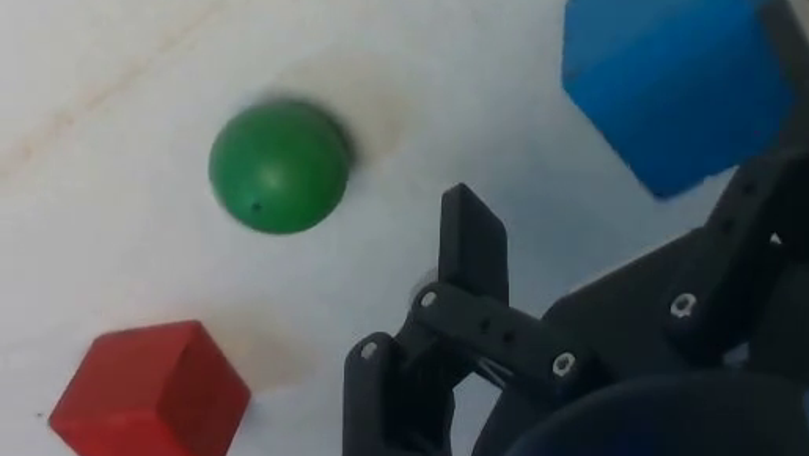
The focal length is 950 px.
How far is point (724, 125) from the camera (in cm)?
23.0
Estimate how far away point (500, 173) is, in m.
0.33
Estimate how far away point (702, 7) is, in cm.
21.4
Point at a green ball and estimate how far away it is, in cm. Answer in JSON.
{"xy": [280, 161], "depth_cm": 29.0}
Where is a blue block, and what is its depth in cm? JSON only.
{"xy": [676, 69], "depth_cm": 22.2}
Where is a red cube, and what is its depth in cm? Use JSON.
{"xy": [151, 408], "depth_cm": 36.4}
